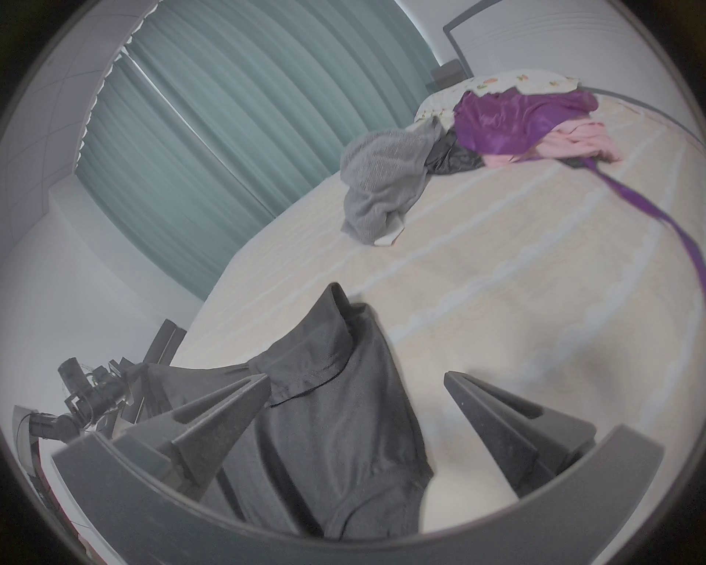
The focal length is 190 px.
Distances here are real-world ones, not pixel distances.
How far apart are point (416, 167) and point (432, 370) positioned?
0.310m

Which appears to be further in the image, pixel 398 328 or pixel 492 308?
pixel 398 328

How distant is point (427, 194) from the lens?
0.921 feet

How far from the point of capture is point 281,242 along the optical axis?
60.1 centimetres

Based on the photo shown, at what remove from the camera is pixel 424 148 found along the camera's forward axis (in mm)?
284

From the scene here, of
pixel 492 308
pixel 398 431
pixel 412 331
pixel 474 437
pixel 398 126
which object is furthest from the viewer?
pixel 398 126

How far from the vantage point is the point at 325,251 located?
0.349 m

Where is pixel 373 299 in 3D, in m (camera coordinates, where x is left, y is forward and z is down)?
(-0.022, 0.201, 0.018)

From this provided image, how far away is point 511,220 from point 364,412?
8.91 inches

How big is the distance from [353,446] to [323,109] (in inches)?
61.60

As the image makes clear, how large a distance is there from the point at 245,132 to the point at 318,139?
541 mm

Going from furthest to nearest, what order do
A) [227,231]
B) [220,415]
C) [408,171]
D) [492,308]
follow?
[227,231], [408,171], [492,308], [220,415]

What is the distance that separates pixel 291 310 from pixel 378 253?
15.8cm

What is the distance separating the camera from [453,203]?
0.747ft

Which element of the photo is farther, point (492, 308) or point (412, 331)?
point (412, 331)

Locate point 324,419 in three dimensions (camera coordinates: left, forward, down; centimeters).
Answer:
(2.3, 13.9, 11.6)

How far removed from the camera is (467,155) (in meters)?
0.251

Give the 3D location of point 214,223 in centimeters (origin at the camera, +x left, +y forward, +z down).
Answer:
(126.1, 145.6, -54.1)

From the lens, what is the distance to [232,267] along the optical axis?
985 millimetres

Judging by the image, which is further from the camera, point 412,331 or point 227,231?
point 227,231

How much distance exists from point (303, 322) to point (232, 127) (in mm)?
1616

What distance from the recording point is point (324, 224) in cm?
46.0

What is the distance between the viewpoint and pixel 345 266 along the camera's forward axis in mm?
273
